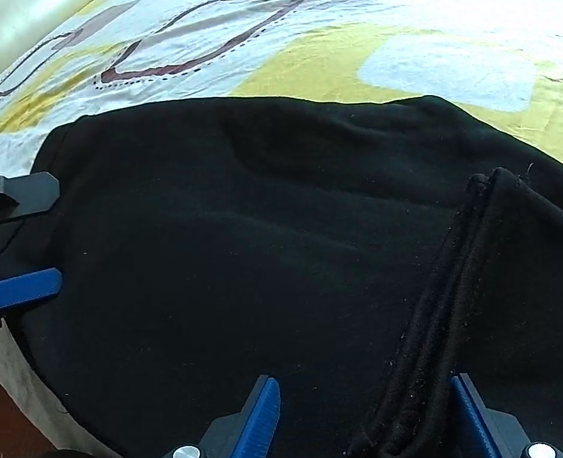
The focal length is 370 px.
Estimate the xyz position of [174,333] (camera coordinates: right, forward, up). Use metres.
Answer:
(-0.048, 0.151, -0.043)

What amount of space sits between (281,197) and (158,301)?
7.7 centimetres

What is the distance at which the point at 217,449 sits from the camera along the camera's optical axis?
7.7 centimetres

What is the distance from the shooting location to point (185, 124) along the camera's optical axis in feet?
0.746

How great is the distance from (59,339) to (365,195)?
179mm

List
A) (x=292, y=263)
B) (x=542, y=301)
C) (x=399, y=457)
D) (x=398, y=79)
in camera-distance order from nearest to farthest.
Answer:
(x=399, y=457), (x=542, y=301), (x=292, y=263), (x=398, y=79)

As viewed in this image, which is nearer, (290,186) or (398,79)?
(290,186)

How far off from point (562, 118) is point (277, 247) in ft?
0.695

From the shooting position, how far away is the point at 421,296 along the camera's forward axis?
0.125 meters

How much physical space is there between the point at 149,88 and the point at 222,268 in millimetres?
265

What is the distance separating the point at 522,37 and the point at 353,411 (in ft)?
1.207

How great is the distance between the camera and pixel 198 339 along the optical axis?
0.146 meters

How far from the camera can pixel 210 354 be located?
0.140m

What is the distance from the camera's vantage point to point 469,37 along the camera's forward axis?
0.917ft

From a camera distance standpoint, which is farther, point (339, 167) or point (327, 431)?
point (339, 167)

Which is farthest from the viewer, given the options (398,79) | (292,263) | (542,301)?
(398,79)

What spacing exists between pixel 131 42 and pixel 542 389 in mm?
579

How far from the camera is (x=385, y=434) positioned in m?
0.096

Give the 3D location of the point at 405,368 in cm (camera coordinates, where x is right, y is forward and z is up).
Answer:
(4.0, 10.8, -4.5)

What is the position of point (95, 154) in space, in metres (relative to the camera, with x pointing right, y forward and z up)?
(-0.137, 0.241, 0.057)

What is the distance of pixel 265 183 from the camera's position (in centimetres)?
19.0

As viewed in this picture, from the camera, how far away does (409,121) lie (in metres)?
0.192

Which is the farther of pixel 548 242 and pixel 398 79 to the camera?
pixel 398 79
